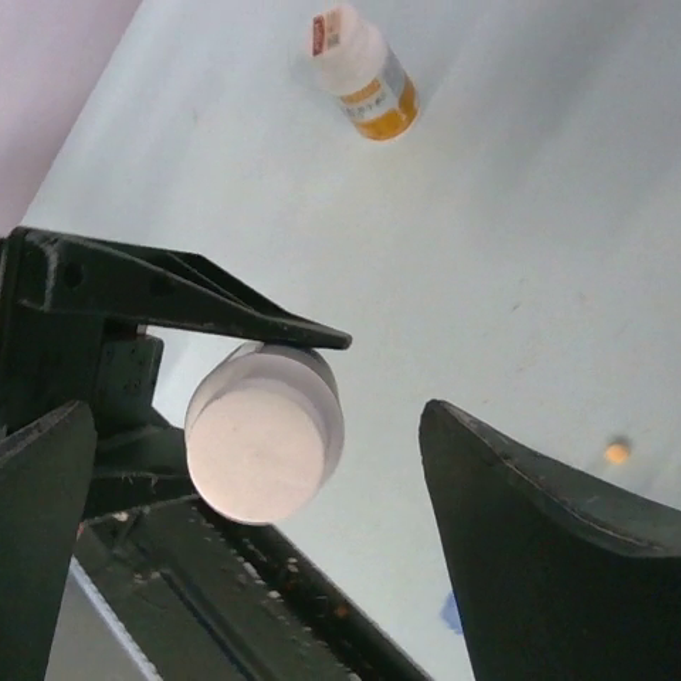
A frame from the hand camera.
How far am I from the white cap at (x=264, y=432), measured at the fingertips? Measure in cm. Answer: About 1.9 centimetres.
